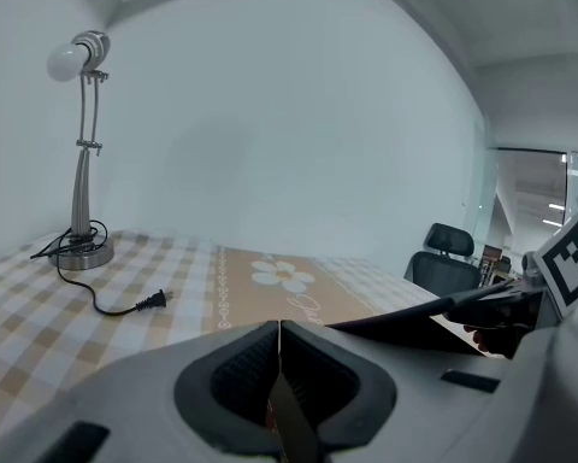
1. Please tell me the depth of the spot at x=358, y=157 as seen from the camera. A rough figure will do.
Roughly 27 in
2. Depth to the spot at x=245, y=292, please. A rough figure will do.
Roughly 14 in
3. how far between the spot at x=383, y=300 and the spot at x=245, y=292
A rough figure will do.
Roughly 14 in
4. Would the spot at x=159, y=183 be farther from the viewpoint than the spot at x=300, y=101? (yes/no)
No
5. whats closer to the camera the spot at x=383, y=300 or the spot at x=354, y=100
The spot at x=383, y=300
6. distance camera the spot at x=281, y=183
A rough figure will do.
Roughly 23 in
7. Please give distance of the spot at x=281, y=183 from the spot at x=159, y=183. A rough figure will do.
Roughly 15 in
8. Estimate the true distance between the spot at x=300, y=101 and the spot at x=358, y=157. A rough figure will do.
Roughly 12 in
